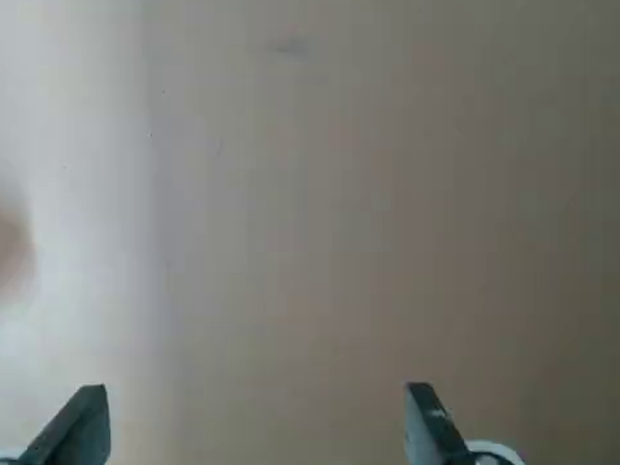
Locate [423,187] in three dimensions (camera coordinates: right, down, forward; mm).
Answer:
(140, -56, 630)

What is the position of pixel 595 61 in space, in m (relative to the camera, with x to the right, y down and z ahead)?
(0.347, -0.208, 0.613)

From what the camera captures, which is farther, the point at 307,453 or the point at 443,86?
the point at 307,453

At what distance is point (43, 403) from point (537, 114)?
2.403 feet

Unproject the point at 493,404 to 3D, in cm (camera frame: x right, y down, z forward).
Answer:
(24.2, 22.8, 68.4)

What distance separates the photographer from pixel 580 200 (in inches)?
25.28

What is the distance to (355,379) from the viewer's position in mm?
669

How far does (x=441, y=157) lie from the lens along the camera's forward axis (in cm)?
62.4

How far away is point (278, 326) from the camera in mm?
652

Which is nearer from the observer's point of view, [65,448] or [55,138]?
[65,448]

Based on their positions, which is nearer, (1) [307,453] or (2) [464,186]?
(2) [464,186]

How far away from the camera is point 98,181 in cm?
60.9

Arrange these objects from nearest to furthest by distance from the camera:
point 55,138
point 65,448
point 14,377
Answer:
point 65,448, point 55,138, point 14,377

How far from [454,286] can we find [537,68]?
0.940ft

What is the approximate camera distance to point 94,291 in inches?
24.89

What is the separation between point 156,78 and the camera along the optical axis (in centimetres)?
59.1

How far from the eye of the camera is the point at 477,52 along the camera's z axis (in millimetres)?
604

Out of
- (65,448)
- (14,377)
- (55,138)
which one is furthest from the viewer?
(14,377)

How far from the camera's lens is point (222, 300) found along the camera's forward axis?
643 mm

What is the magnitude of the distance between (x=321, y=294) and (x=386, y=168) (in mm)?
179

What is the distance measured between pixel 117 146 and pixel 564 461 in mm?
720

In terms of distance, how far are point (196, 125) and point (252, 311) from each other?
0.24 metres
